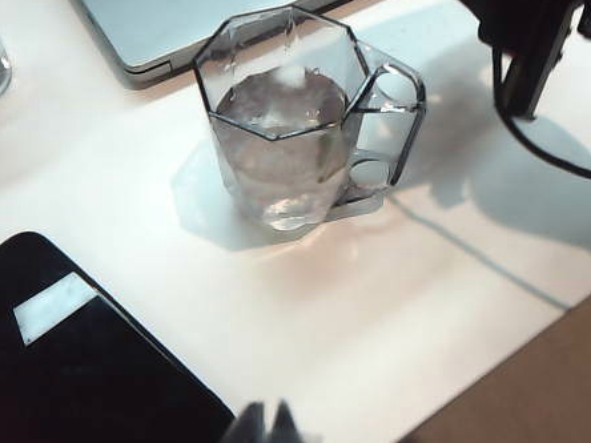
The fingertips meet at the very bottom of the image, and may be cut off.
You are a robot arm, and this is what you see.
(1) Still short of the black phone at (71, 393) after the jaws advance 0.08 meters straight ahead? (Y/N)
Solution: Y
(2) Which way to the black phone at (71, 393) from the tool tip, left or right?
Solution: Left
